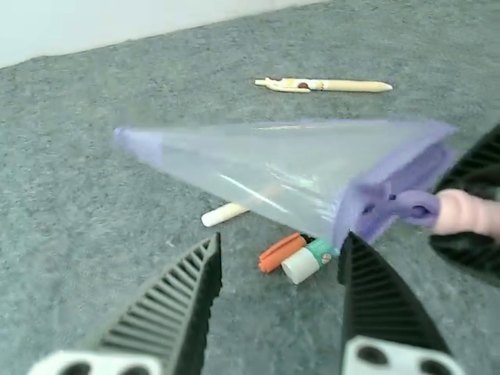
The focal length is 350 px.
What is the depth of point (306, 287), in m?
0.266
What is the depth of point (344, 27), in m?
0.443
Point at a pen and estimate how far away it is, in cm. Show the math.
Pixel: (285, 85)
Edge pixels: (255, 84), (391, 88)
Apparent size = √((391 - 255)² + (88 - 84)²) = 136 px
Actual size ≈ 14.5 cm
Distance from the camera = focal length · actual size / apparent size = 350 · 14.5 / 136 = 37.3 cm
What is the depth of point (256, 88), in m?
0.388
